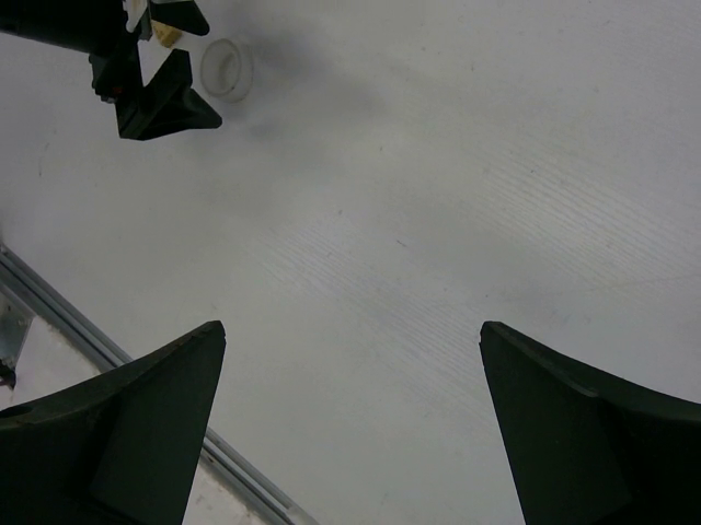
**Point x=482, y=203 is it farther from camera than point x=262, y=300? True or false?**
False

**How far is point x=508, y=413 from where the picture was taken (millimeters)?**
Approx. 123 mm

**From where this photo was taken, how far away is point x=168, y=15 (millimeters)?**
Approx. 362 mm

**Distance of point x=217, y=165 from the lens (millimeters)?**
Approx. 424 mm

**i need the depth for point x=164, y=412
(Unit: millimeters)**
Approx. 104 mm

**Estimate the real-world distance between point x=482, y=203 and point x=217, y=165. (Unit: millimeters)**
Approx. 256 mm

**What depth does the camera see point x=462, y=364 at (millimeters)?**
Approx. 350 mm

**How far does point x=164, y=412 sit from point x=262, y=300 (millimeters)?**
Approx. 314 mm

